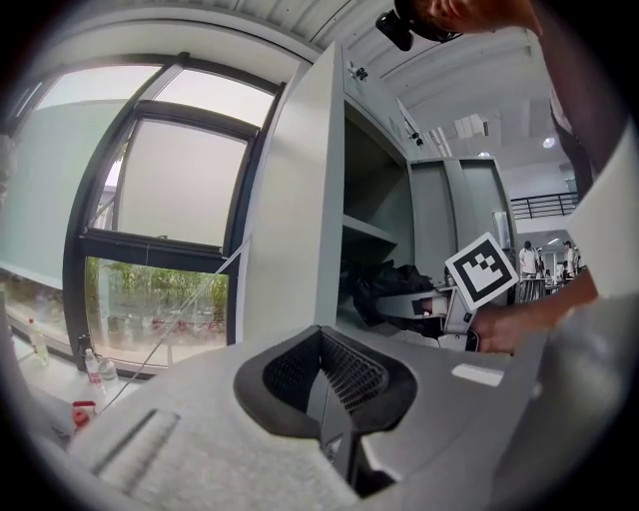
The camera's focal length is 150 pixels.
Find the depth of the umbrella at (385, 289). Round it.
Approximately 22 cm.

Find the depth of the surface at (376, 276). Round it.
Approximately 23 cm.

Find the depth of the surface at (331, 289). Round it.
Approximately 16 cm.

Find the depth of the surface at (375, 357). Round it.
Approximately 6 cm.

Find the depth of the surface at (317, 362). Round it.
Approximately 10 cm.

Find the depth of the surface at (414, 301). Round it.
Approximately 18 cm.

